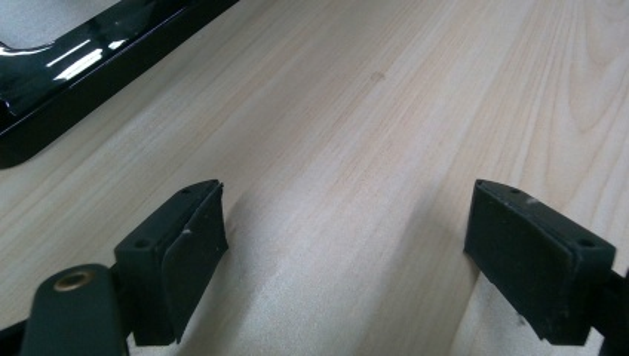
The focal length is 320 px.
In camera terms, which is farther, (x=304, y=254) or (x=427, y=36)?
(x=427, y=36)

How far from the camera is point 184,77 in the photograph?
0.14m

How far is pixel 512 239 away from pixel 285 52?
0.12 metres

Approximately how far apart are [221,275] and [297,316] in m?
0.03

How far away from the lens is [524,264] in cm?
6.9

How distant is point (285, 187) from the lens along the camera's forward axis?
4.45 inches

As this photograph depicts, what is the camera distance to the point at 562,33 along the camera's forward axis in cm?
15.5

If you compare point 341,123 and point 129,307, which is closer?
point 129,307

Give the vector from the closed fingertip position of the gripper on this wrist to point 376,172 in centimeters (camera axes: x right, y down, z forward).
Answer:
(1.2, -0.9, 0.3)

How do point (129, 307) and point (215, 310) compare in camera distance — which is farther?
point (215, 310)

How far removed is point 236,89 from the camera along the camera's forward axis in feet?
0.44

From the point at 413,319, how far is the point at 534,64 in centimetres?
12.7

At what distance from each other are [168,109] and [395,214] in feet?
0.32

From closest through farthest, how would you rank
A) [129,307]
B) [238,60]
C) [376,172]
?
[129,307], [376,172], [238,60]

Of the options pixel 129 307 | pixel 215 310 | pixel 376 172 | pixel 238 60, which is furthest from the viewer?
pixel 238 60

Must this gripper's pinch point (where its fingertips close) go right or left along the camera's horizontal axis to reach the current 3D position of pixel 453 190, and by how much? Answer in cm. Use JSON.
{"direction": "right", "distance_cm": 3.9}

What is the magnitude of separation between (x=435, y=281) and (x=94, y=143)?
13.0 cm

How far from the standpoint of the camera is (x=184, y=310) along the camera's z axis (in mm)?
69

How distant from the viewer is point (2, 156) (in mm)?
111

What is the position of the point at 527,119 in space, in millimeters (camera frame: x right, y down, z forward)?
(86, -24, 129)

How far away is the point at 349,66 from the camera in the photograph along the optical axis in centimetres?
14.2

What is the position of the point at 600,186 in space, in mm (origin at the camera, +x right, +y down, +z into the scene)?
(102, 3, 114)

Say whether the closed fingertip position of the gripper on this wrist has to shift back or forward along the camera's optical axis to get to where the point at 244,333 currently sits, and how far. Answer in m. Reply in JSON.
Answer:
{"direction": "back", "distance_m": 0.023}

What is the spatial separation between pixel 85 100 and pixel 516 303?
0.511 ft

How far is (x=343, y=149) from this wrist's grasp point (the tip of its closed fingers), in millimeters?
20

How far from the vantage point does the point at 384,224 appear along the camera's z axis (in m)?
0.11

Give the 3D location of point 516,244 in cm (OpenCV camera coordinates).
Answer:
(4.4, 1.4, 7.0)
